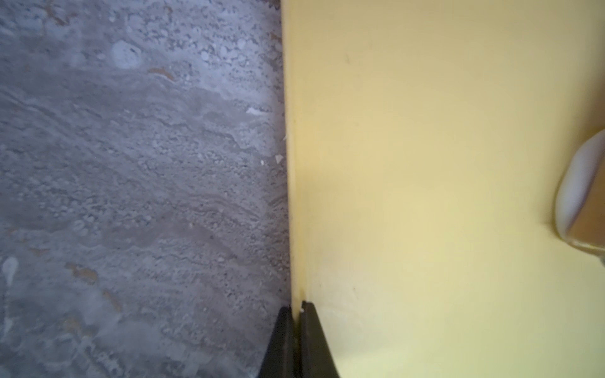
Please tell me the depth of the tray at [425, 196] as seen from the camera. Tell me briefly.
Around 0.097 m.
Pixel [335, 87]: less than 0.21 m from camera? Reply YES or NO.
YES
What distance separates pixel [214, 80] from the camera? Tell me briefly.
0.090 m from the camera.
Please tell me the depth of pixel [49, 208] as seen from the camera. Tell me briefly.
Looks like 0.081 m.
